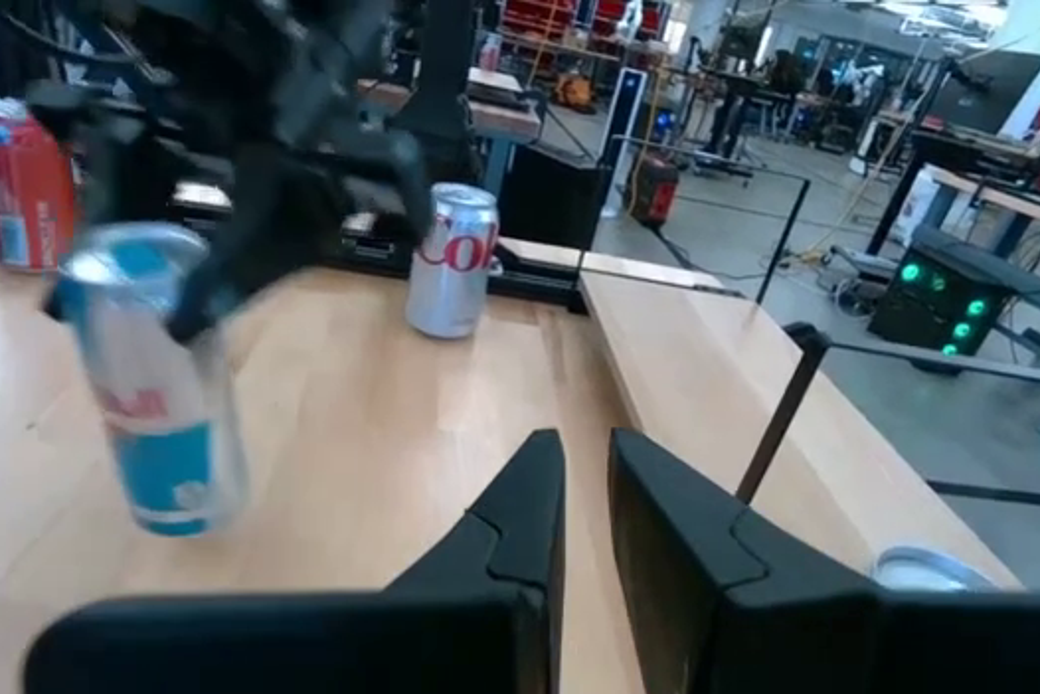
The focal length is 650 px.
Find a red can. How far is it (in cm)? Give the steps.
Location: (26, 184)
Opposite edges: (14, 100), (37, 270)
Size in the image = sqrt((37 - 14)**2 + (270 - 100)**2) = 172 px
Actual size ~ 12.6 cm
Distance = focal length * actual size / size in the image = 650 * 12.6 / 172 = 47.6 cm
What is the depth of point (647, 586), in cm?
8.3
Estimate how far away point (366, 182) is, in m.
0.254
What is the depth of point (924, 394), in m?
2.808
